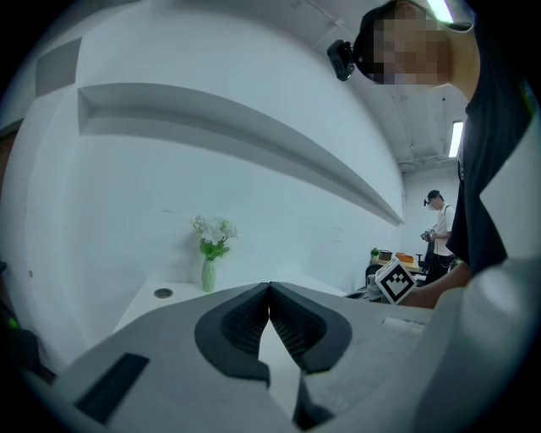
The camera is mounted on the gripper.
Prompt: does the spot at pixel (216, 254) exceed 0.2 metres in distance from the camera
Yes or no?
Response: Yes.

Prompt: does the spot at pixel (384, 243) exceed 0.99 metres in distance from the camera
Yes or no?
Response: Yes.

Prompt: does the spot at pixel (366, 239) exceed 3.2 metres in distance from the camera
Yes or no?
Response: No.

